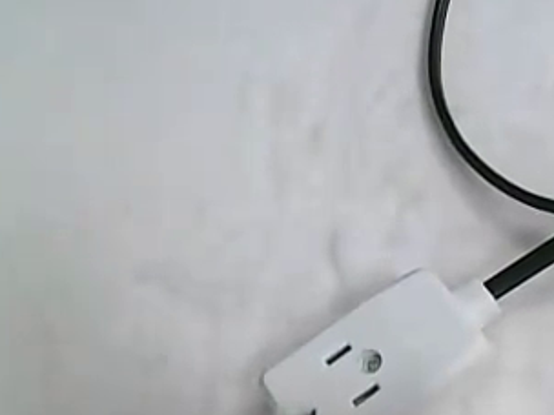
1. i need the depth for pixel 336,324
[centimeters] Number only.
17.1
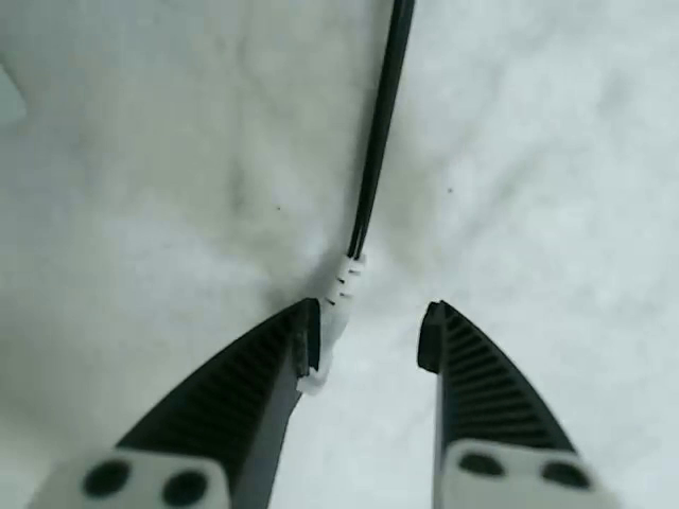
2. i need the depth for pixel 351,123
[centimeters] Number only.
11.6
